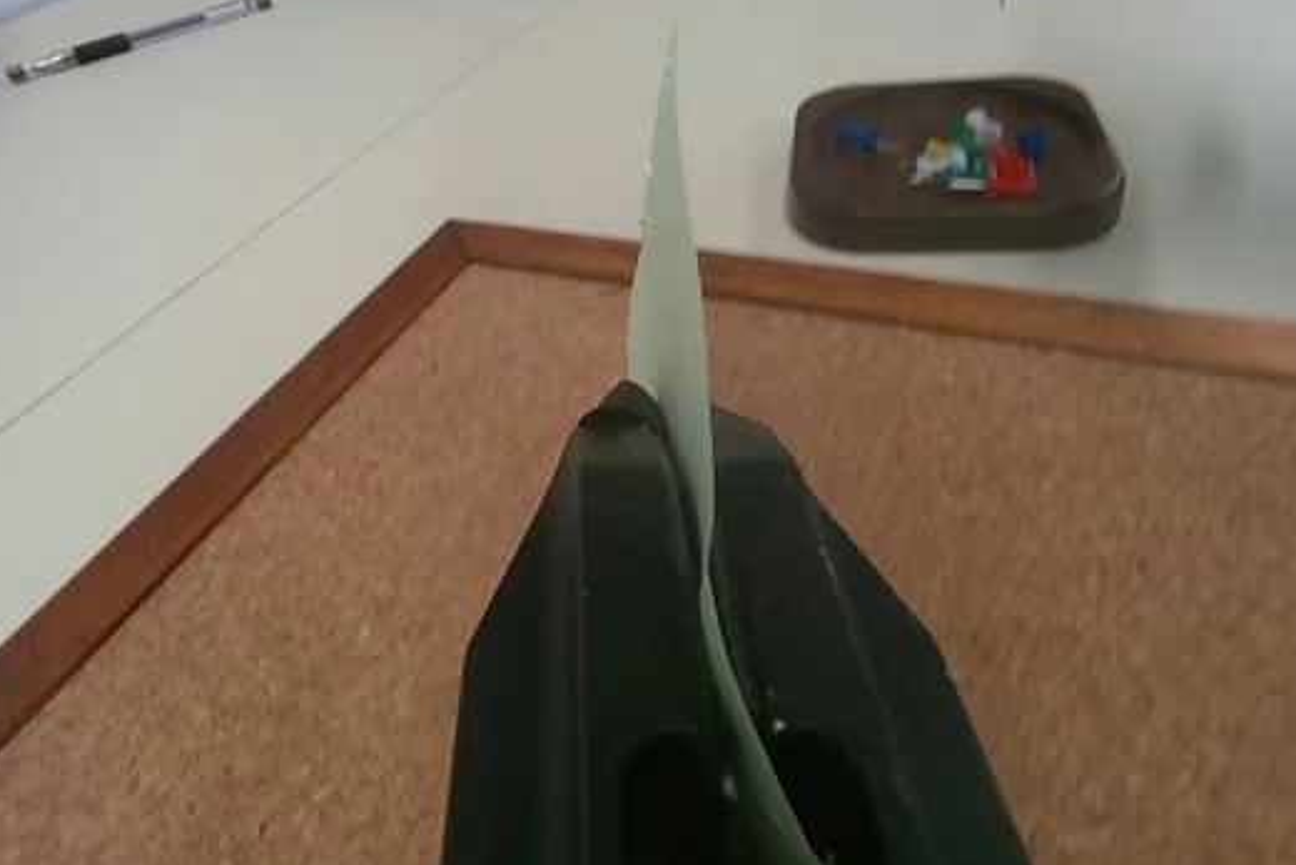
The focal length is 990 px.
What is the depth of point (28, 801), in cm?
15.9
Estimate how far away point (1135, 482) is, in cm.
17.6
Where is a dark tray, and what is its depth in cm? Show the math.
Location: (853, 198)
Edge pixels: (791, 163), (1120, 163)
Span in the image = 1120 - 791 = 329 px
Real span: about 8.7 cm
Distance from the camera = focal length * real span / span in the image = 990 * 8.7 / 329 = 26.2 cm
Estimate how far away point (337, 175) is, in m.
0.365
